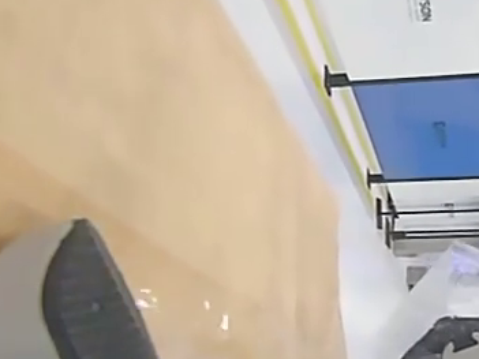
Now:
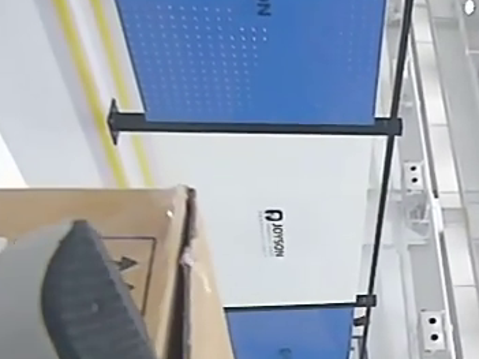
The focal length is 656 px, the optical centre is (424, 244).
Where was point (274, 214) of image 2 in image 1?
out of view
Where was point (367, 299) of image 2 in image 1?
out of view
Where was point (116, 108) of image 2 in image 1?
out of view
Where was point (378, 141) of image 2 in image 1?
out of view
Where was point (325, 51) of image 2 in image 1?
out of view
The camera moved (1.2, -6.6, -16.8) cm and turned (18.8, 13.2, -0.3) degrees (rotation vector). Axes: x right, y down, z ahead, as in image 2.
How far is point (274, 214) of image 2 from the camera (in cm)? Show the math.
Match in image 1: out of view, so can't triangulate
Depth by eye: about 310.5 cm
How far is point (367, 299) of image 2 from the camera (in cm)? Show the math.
Match in image 1: out of view, so can't triangulate
Depth by eye: about 367.5 cm
